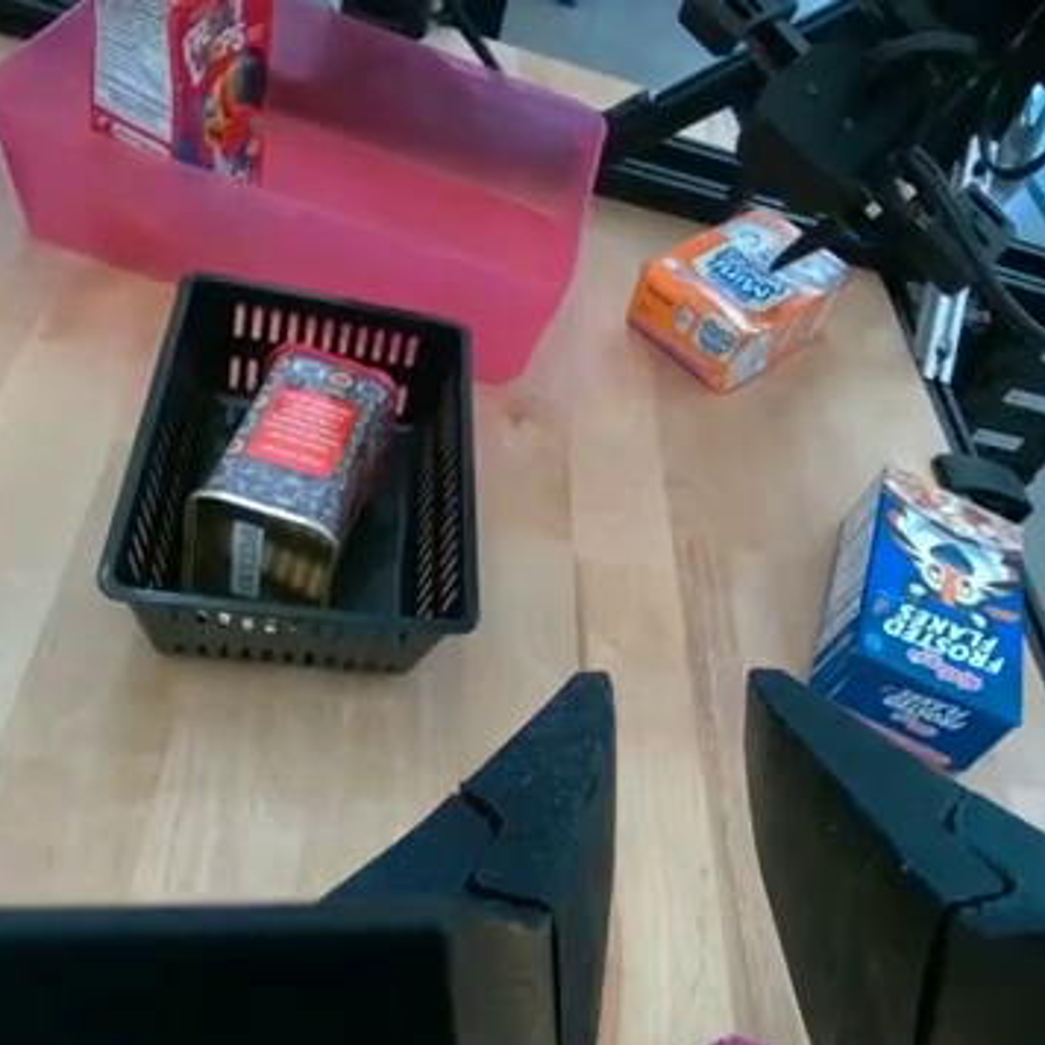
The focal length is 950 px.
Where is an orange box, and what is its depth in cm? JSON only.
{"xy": [732, 312], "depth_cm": 48.2}
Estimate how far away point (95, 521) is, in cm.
34.2
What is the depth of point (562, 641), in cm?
37.3
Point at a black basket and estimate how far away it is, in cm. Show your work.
Location: (268, 629)
Edges: (132, 453), (473, 516)
Apparent span = √((473 - 132)² + (516 - 453)²) = 347 px
Real span ≈ 11.0 cm
Distance from the camera = focal length · real span / apparent span = 950 · 11.0 / 347 = 30.1 cm
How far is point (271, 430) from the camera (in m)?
0.305
